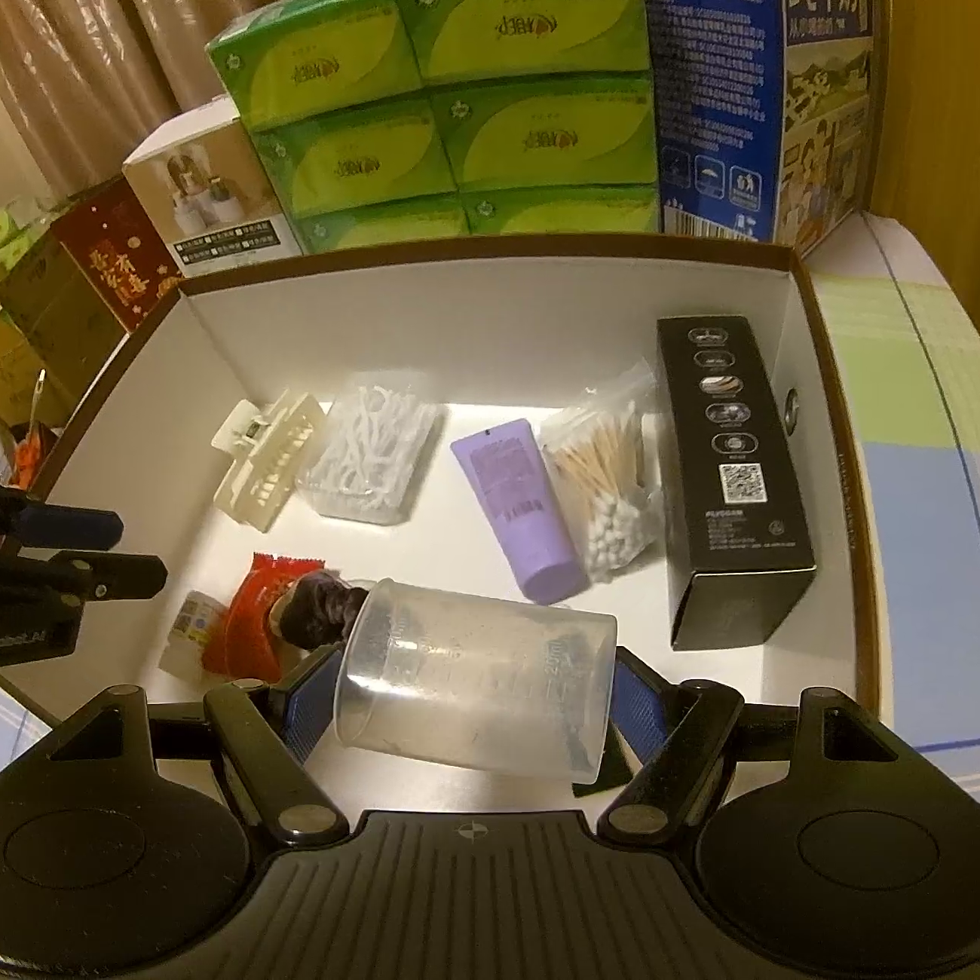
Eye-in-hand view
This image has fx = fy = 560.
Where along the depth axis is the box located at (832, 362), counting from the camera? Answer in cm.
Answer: around 15.5 cm
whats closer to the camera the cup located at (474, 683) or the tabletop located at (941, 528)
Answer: the cup
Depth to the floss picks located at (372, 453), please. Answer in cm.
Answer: around 30.3 cm
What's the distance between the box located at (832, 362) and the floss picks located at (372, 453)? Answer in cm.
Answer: around 23.0 cm
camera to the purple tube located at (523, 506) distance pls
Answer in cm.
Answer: around 26.1 cm
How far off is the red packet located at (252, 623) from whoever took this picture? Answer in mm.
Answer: around 259 mm
